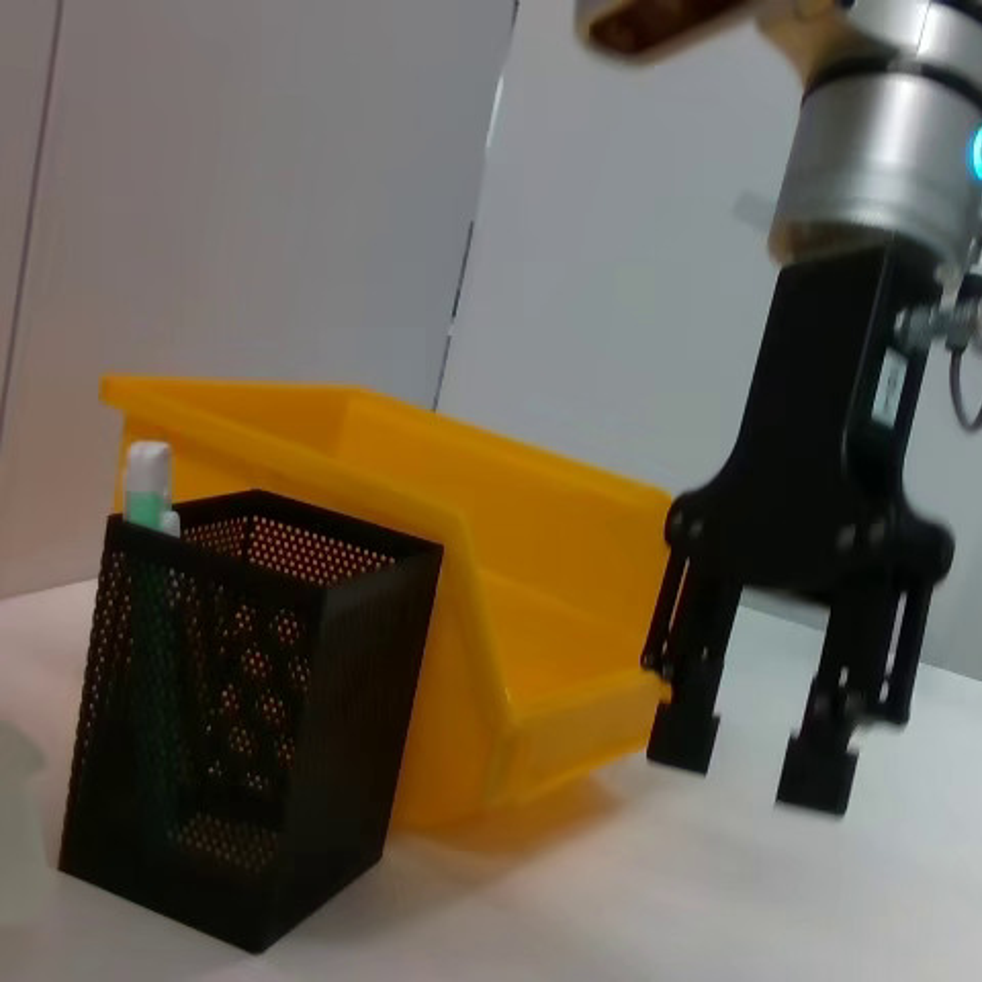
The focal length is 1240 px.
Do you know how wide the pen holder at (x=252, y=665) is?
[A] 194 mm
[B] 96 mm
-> B
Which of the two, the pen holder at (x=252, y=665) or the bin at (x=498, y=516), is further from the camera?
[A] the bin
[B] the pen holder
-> A
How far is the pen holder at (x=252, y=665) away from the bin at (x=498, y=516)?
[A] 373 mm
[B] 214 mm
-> B
